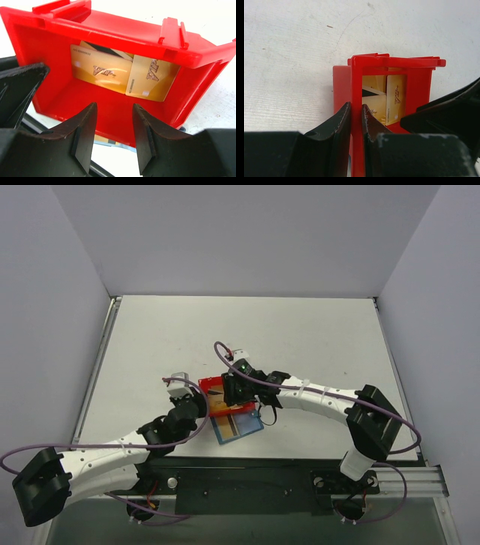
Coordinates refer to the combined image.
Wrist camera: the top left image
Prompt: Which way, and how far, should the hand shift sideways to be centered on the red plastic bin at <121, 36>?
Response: Around 0.6 centimetres to the right.

